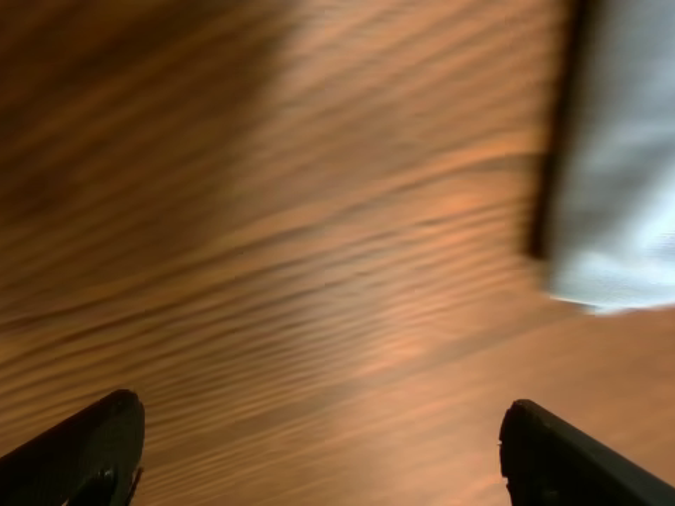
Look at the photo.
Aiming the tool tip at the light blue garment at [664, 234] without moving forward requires 11.8 centimeters to the right and 0.9 centimeters up.
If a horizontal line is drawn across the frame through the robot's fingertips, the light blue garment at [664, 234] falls above it.
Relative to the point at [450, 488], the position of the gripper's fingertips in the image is higher.
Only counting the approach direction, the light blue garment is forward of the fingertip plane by 7.4 centimeters.
